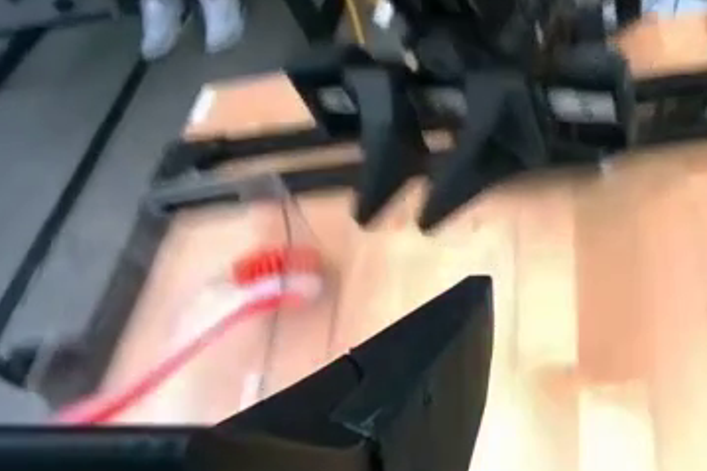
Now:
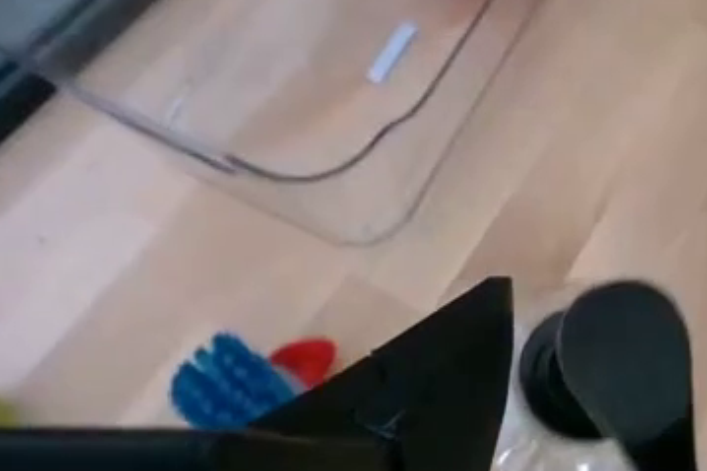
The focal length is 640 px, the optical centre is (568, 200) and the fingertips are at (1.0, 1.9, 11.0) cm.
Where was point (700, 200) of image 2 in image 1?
[506, 364]
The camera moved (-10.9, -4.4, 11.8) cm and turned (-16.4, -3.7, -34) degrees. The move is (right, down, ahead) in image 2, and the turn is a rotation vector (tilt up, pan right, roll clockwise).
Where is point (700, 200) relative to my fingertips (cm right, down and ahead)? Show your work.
In image 1: (506, 364)
Lens distortion: small
Without the rotation = (506, 364) rotated by (16.4, 3.7, 34) degrees = (520, 138)
Parallax in x = 520 - 700 = -180 px
Pixels from centre = 520 - 568 = -48 px
Depth = (focal length * move right - pixels from centre * move ahead) / parallax = (640 * (-10.9) - (-48) * 11.8) / (-180) = (-6976 - (-566.4)) / (-180) = -6409.6 / (-180) = 35.6 cm
Right of the camera = (x - centre x) * depth / focal length = (700 - 568) * 35.6 / 640 = 7.3 cm
Down from the camera = (y - centre y) * depth / focal length = (200 - 200) * 35.6 / 640 = 0.0 cm
Offset = (right, down, depth) - fingertips = (7.3, 0.0, 35.6) - (1.0, 1.9, 11.0) = (6.3, -1.9, 24.6) cm
Would the fingertips close on that exact spot? no
